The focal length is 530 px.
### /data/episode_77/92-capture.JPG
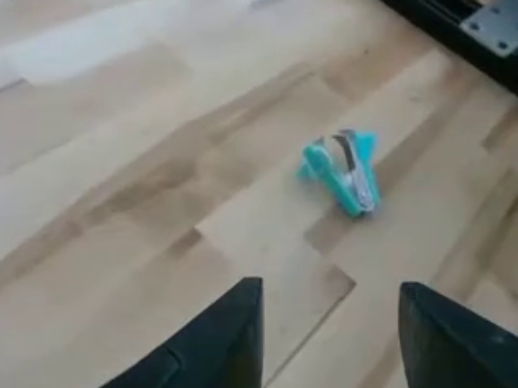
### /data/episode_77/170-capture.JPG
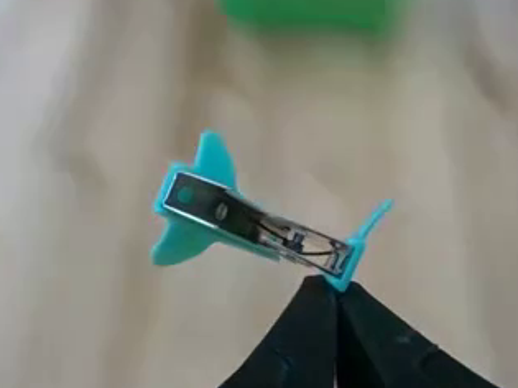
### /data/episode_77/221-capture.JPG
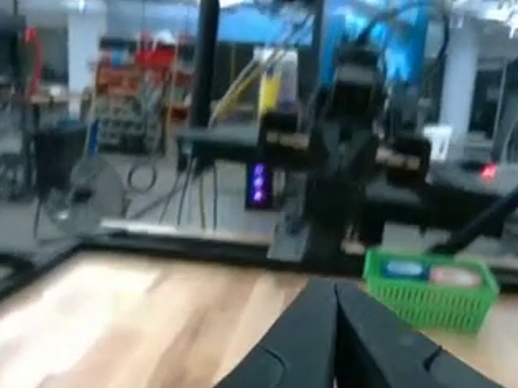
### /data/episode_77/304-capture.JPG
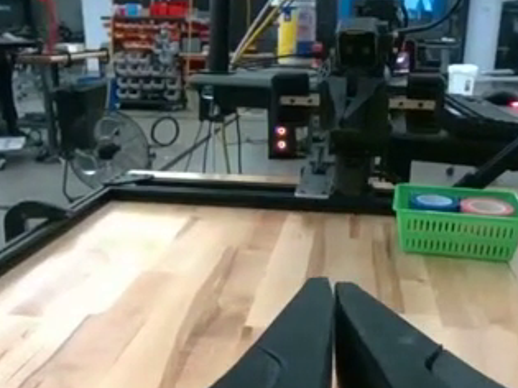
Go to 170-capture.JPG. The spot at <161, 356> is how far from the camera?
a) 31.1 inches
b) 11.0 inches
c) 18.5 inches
b) 11.0 inches
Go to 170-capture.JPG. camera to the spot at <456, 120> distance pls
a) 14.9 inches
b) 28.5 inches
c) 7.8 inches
a) 14.9 inches
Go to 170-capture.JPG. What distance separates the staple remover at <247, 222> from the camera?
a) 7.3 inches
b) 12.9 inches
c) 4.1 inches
c) 4.1 inches
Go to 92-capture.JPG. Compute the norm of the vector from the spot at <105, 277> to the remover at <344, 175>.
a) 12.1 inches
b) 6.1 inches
b) 6.1 inches
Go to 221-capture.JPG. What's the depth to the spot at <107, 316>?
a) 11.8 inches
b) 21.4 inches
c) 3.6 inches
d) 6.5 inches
b) 21.4 inches
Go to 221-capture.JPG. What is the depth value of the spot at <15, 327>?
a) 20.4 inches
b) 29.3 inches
a) 20.4 inches
